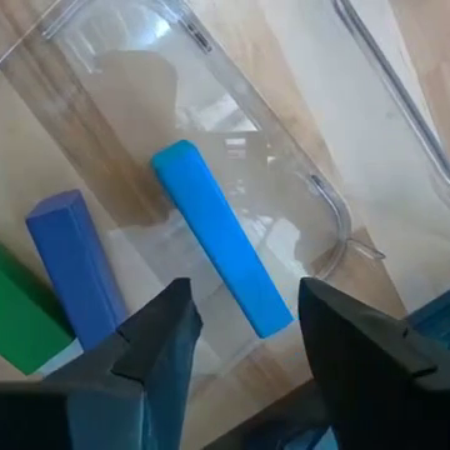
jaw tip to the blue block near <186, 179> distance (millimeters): 43
